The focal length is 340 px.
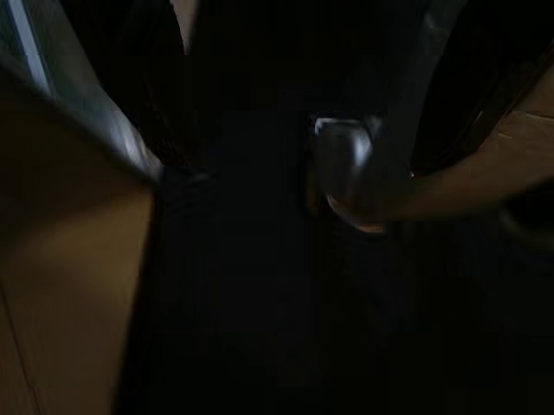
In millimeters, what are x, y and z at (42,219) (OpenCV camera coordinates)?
(-569, 10, 817)

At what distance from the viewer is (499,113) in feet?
0.244

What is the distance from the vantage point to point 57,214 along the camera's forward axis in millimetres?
813

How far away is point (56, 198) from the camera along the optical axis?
0.805 m

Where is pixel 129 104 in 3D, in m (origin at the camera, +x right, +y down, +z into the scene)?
(-0.032, -0.024, 0.074)

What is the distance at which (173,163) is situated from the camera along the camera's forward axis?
92 mm

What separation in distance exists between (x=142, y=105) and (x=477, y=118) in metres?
0.075

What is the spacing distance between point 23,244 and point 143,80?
3.174 feet

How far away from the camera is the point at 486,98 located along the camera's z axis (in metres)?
0.073

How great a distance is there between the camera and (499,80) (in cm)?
7.0

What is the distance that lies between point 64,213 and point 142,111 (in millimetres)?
878

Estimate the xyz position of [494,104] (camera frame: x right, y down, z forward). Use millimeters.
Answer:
(47, -24, 73)

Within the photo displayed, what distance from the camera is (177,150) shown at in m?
0.086

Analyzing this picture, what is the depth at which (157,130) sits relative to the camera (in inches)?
3.11

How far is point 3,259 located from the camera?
32.41 inches

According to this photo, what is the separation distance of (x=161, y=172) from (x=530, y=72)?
72.3 cm
